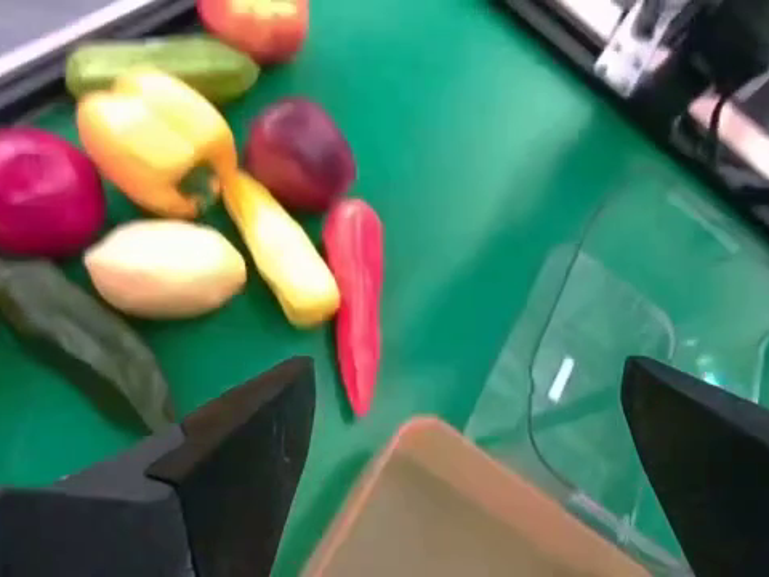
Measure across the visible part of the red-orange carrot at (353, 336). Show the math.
Actual size ≈ 14.6 cm
Endpoints: (353, 199), (353, 412)
Size in pixels = 412 - 199 = 213 px
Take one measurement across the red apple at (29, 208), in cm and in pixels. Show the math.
Actual size ≈ 7.0 cm
Endpoints: (29, 127), (29, 255)
Size in pixels = 255 - 127 = 128 px
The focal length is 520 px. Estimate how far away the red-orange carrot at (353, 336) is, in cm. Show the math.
Distance from the camera = focal length * actual size / size in pixels = 520 * 14.6 / 213 = 35.6 cm
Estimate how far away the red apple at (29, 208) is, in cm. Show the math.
Distance from the camera = focal length * actual size / size in pixels = 520 * 7.0 / 128 = 28.4 cm
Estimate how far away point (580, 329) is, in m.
0.441
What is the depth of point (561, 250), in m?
0.468
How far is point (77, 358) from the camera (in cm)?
27.0
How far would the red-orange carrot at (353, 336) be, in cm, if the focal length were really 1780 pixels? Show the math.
Distance from the camera = focal length * actual size / size in pixels = 1780 * 14.6 / 213 = 122.0 cm
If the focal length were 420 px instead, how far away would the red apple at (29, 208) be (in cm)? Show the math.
Distance from the camera = focal length * actual size / size in pixels = 420 * 7.0 / 128 = 23.0 cm
